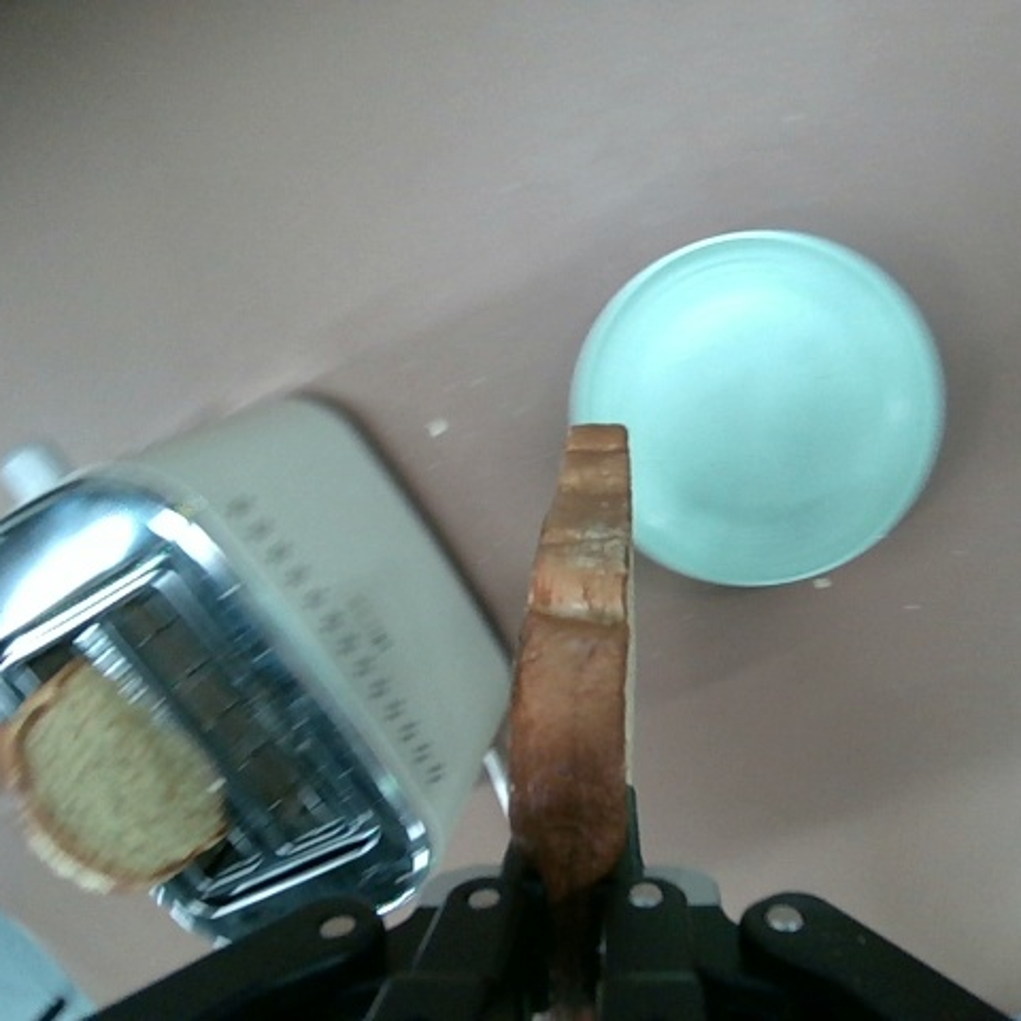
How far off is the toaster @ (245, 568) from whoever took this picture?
Roughly 34.5 centimetres.
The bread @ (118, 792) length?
Around 10.1 centimetres long.
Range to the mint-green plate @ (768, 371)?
The depth is 45.9 centimetres.
